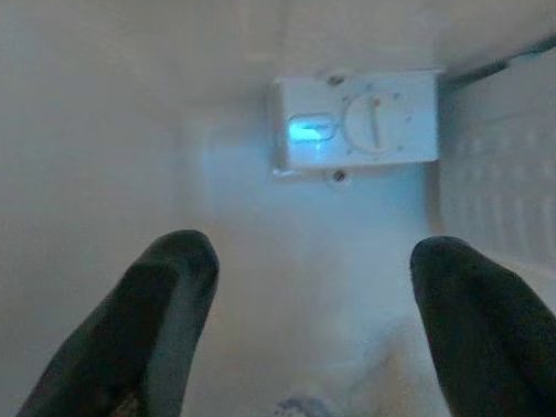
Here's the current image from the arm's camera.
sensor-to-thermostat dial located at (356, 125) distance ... 23.1 cm
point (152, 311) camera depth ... 6.8 cm
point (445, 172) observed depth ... 26.5 cm
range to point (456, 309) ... 7.8 cm
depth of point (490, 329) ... 6.8 cm
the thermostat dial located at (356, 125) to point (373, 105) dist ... 1.3 cm
